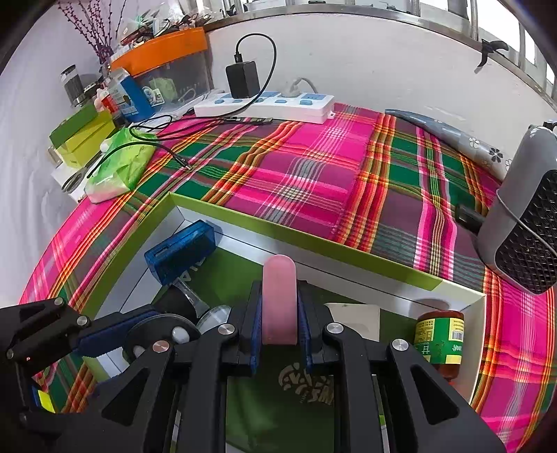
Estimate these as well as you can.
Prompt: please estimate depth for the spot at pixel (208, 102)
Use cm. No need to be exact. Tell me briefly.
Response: From the lens, the spot at pixel (208, 102) is about 33cm away.

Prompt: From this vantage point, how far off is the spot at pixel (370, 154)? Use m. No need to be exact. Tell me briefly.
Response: In this image, the depth of the spot at pixel (370, 154) is roughly 0.22m.

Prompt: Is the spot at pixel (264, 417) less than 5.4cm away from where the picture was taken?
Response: no

